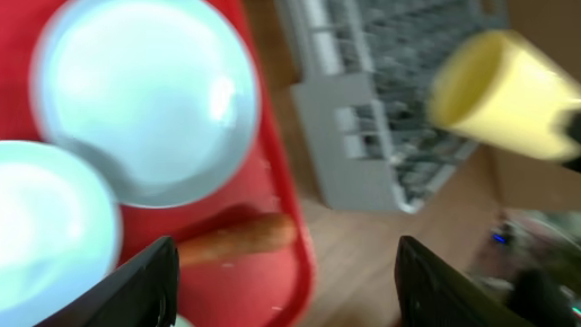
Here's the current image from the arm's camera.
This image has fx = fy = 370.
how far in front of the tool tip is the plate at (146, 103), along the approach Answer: 21.1 cm
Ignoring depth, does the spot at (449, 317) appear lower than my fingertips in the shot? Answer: Yes
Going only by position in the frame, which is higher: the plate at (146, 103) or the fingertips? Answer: The plate at (146, 103)
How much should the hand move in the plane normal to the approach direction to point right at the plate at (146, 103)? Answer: Left 12.0 cm / down 4.6 cm
